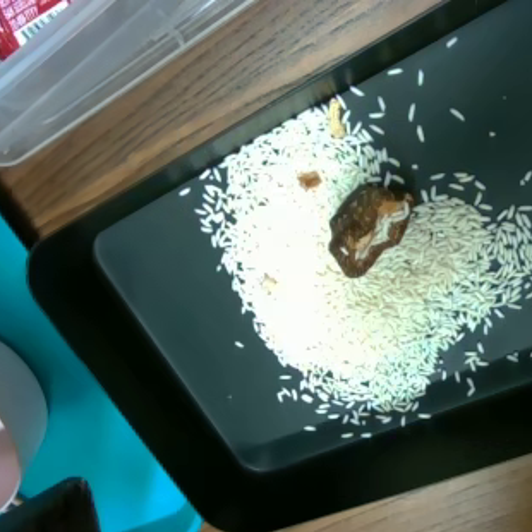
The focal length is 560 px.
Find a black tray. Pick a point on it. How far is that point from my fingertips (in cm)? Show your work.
Where the fingertips would meet: at (335, 511), depth ≈ 9.5 cm
Black tray: at (133, 294), depth ≈ 29.2 cm
Ahead = object depth - fingertip depth = 29.2 - 9.5 = 19.7 cm
Right of the fingertips ≈ -10.7 cm
Down from the fingertips ≈ -4.1 cm
Distance = sqrt(ahead^2 + right^2 + down^2) = sqrt(19.7^2 + (-10.7)^2 + (-4.1)^2) = 22.8 cm
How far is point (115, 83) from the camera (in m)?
0.240
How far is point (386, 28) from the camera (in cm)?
22.5
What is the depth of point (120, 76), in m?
0.238
